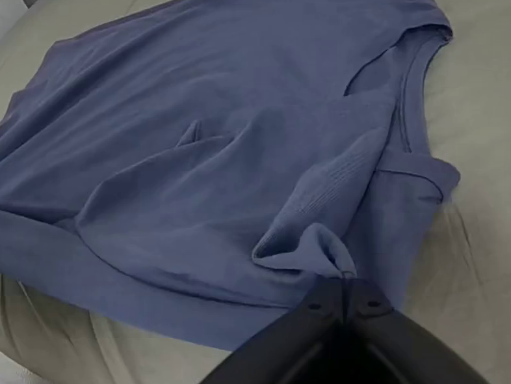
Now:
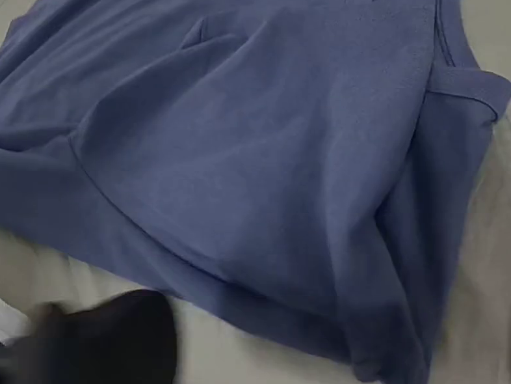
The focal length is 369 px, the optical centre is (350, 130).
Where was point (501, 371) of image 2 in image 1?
out of view
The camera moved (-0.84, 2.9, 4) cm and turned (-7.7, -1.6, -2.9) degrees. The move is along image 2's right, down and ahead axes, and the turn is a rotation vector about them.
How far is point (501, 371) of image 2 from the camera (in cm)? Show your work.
In image 1: out of view, so can't triangulate
Depth by eye ≈ 11.0 cm
